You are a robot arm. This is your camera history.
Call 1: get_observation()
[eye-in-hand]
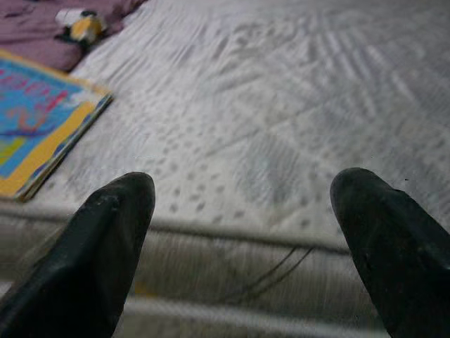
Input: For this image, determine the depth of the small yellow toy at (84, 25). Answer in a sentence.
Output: The depth of the small yellow toy at (84, 25) is 482 mm.
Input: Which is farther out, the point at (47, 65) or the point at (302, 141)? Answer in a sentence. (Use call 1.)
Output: Of the two, the point at (47, 65) and the point at (302, 141), the farther is the point at (47, 65).
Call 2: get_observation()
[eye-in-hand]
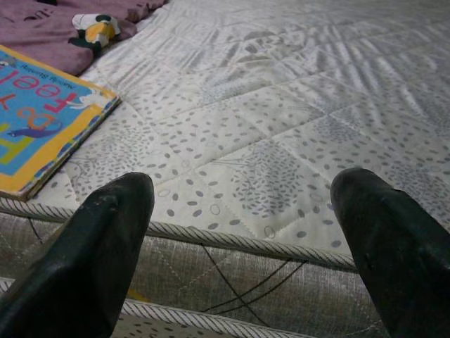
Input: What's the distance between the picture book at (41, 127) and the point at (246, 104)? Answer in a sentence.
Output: The picture book at (41, 127) and the point at (246, 104) sit about 235 mm from each other.
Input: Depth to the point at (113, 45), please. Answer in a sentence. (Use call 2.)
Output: Relative to the camera, the point at (113, 45) sits at a depth of 520 mm.
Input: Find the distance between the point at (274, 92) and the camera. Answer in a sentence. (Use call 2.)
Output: The camera is separated from the point at (274, 92) by 404 mm.
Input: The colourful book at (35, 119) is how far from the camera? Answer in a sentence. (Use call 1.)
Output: The distance from the camera to the colourful book at (35, 119) comes out to 296 mm.
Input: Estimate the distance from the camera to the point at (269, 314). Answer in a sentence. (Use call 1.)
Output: The point at (269, 314) is at a depth of 228 mm.
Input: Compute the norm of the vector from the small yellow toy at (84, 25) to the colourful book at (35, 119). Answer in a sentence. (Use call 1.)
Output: The distance separating the small yellow toy at (84, 25) and the colourful book at (35, 119) is roughly 272 mm.
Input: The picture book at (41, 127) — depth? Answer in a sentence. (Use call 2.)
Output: The camera sees the picture book at (41, 127) at a depth of 296 mm.
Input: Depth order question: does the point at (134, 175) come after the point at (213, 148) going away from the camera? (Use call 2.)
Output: No.
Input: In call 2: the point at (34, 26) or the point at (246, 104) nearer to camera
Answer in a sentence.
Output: Looking at the point at (34, 26) and the point at (246, 104), what sits nearer the lens is the point at (246, 104).
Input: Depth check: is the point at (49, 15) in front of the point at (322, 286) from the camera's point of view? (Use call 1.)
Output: No.
